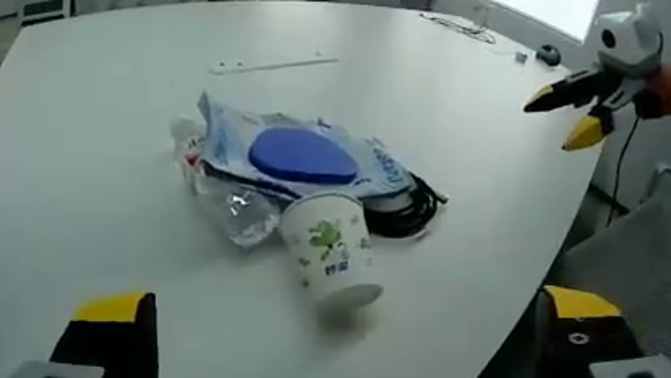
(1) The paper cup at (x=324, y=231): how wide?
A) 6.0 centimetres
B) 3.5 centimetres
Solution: A) 6.0 centimetres
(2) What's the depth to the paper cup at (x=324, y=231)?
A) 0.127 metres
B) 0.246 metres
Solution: B) 0.246 metres
